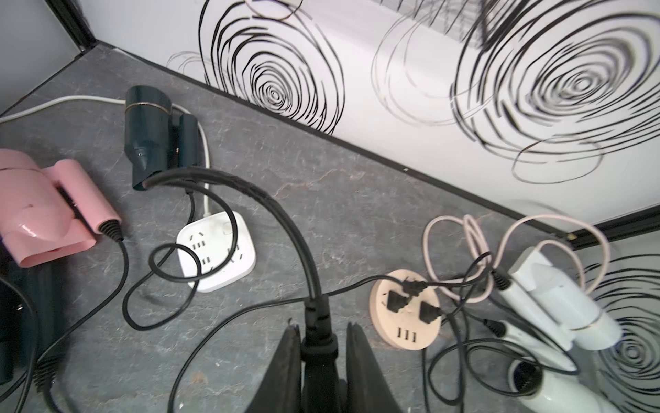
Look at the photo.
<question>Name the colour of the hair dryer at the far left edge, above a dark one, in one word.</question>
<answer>Pink</answer>
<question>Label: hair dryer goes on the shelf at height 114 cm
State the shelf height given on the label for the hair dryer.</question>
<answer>The label gives a shelf height of 114 cm.</answer>
<question>Quick one: depth of the black plug located at [316, 310]? Tell me briefly.</question>
<answer>Approximately 8.7cm.</answer>
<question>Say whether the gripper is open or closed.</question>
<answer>Closed, or nearly so</answer>
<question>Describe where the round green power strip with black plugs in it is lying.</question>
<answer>The round power strip with black plugs in it is beige, not green, and it lies on the grey surface near the white hair dryers.</answer>
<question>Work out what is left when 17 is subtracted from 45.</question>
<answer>28 is left</answer>
